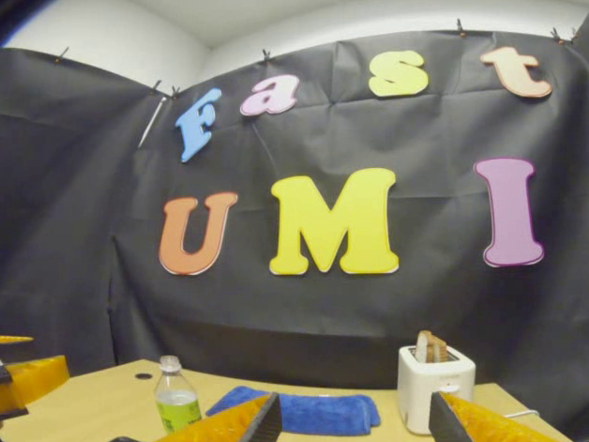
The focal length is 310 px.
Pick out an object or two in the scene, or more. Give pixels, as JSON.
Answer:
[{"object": "bottle", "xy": [177, 395]}]

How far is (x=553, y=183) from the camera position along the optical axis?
568mm

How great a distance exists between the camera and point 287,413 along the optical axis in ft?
1.795

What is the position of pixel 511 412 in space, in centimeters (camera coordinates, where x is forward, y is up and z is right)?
(39.7, -42.6, 43.8)

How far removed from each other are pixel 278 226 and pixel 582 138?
3.039 ft

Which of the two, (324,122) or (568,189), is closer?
(568,189)

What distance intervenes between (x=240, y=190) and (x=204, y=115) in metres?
0.495

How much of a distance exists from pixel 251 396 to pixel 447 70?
4.051 feet

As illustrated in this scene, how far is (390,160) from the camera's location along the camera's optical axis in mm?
796

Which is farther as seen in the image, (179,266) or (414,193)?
(179,266)

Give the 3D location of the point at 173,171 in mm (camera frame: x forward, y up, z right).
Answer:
(1160, 243, -479)

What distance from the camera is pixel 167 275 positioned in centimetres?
98.8

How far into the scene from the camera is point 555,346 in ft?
1.504

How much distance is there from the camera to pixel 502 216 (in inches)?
23.36

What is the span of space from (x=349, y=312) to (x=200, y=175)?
74.9 cm

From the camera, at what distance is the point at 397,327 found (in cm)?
66.0

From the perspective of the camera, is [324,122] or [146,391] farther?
[324,122]

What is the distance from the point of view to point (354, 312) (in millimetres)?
715
